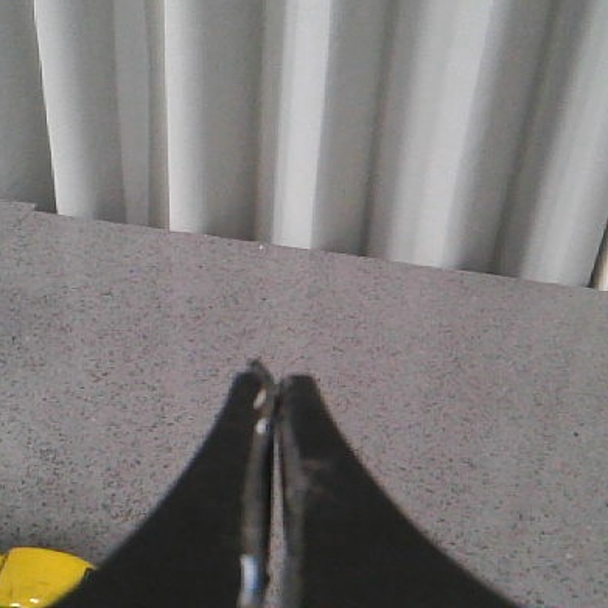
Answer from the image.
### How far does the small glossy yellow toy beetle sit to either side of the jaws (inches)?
The left/right displacement of the small glossy yellow toy beetle relative to the tool tip is 5.1 inches to the left.

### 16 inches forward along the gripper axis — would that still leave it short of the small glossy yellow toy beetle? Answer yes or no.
no

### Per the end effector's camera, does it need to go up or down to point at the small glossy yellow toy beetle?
In this camera frame, the fingers aim at the small glossy yellow toy beetle once they move down.

